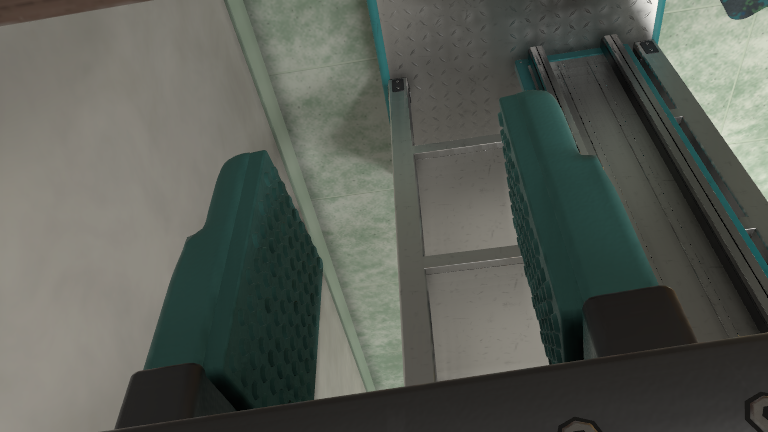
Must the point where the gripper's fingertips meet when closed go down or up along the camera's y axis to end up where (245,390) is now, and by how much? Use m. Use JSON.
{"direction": "down", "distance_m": 0.032}

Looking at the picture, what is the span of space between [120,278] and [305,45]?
804 mm

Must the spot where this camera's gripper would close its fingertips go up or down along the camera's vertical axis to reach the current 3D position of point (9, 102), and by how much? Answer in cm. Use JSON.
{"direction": "up", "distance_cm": 9.3}

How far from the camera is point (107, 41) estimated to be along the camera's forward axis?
2.265ft

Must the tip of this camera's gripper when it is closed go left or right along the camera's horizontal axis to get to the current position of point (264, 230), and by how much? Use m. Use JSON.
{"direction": "left", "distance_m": 0.026}

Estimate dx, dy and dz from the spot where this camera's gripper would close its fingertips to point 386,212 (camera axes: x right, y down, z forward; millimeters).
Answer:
(4, -4, 1550)

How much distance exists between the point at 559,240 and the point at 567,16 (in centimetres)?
115.6

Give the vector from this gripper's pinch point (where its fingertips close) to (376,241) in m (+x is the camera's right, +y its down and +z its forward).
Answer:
(-0.026, 0.081, 1.634)

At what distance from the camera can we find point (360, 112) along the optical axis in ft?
4.725

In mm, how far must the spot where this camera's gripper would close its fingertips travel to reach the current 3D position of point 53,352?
514

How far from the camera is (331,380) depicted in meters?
1.637

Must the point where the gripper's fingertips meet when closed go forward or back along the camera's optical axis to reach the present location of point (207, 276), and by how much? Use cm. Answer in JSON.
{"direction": "back", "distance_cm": 3.3}

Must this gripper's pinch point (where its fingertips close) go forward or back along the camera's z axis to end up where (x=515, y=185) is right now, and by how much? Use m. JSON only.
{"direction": "back", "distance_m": 0.022}

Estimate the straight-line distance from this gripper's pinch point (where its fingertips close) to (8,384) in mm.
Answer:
477

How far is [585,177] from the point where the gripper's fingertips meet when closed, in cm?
4.7

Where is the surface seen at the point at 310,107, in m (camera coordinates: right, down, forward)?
(-0.177, -0.261, 1.427)

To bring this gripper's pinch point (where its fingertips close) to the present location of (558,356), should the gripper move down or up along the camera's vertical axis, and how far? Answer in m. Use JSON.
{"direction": "down", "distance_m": 0.026}

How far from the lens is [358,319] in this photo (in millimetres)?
2041

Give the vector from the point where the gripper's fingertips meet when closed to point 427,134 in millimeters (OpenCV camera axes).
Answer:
(93, -175, 1185)

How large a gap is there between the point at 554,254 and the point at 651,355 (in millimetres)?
24
